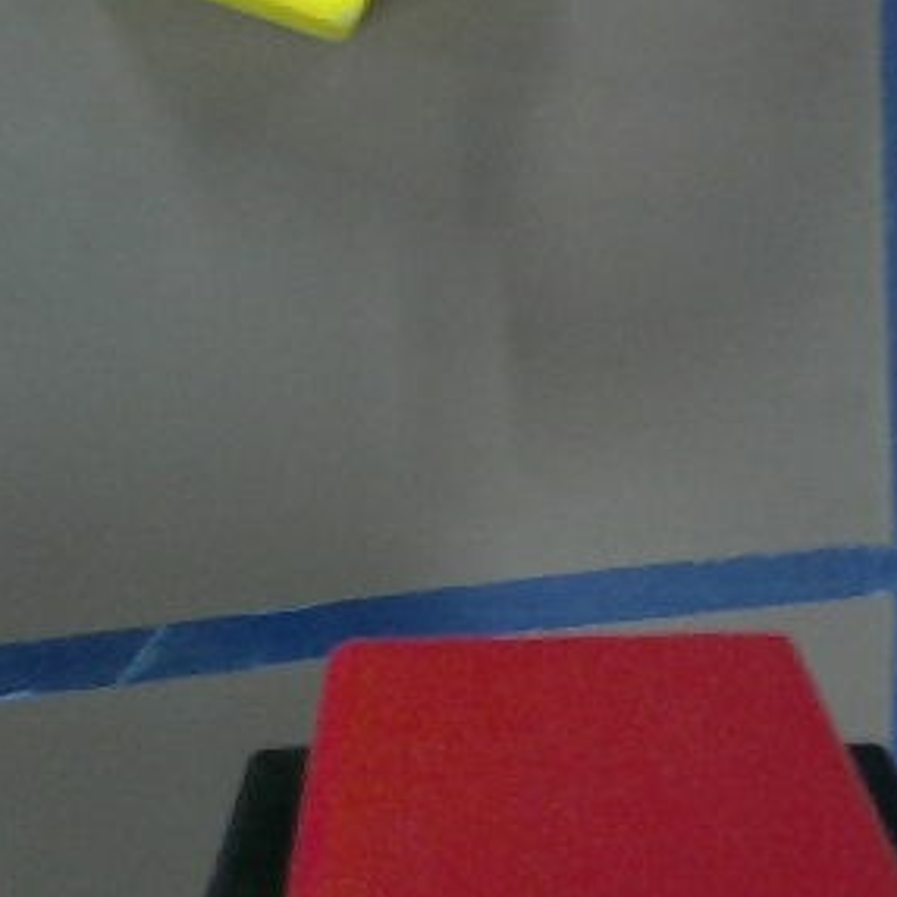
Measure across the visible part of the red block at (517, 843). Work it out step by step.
Real size ≈ 4.8 cm
Edge pixels: (299, 843), (889, 843)
Size in the image = 889 − 299 = 590 px
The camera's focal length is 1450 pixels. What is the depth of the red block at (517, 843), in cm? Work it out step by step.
Distance from the camera = focal length × real size ÷ size in the image = 1450 × 4.8 ÷ 590 = 11.8 cm
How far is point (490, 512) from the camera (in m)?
0.255
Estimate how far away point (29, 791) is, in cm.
25.4
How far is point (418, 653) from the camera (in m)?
0.144
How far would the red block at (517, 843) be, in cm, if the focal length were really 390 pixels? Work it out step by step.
Distance from the camera = focal length × real size ÷ size in the image = 390 × 4.8 ÷ 590 = 3.2 cm
